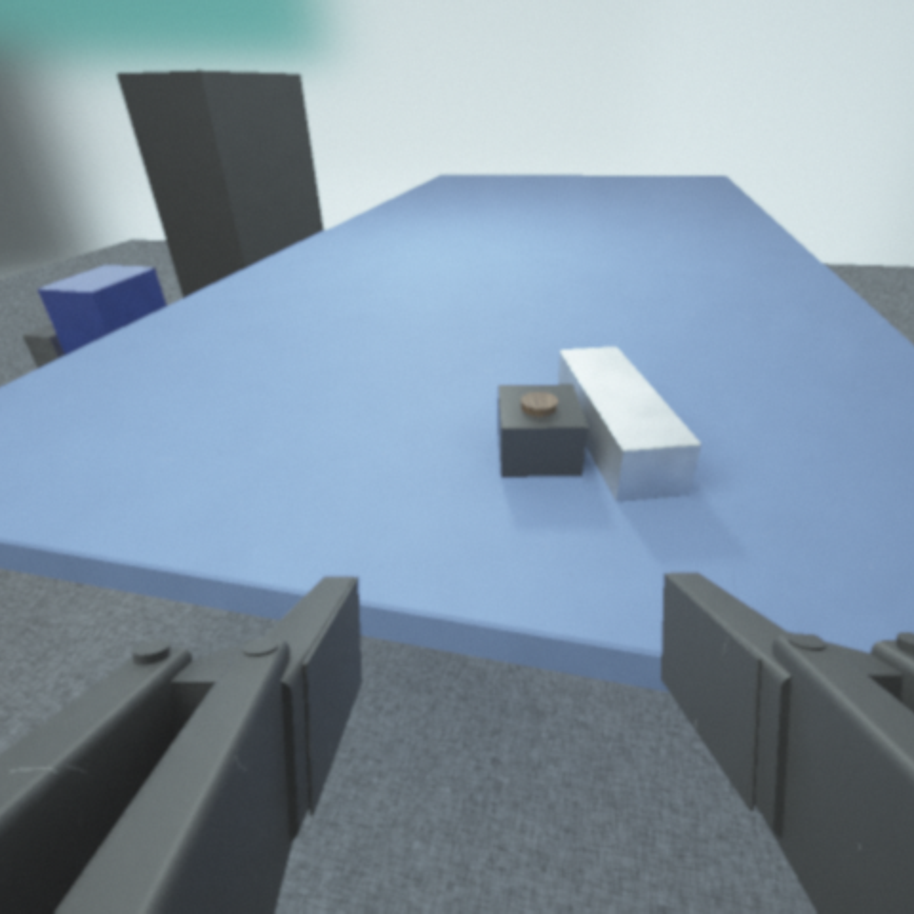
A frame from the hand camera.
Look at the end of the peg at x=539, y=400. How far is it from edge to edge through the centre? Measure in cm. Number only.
2.6
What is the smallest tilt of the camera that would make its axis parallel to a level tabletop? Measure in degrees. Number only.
33
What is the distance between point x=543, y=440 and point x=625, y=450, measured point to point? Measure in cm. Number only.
5.8
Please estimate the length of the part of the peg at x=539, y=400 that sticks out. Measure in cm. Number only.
0.6
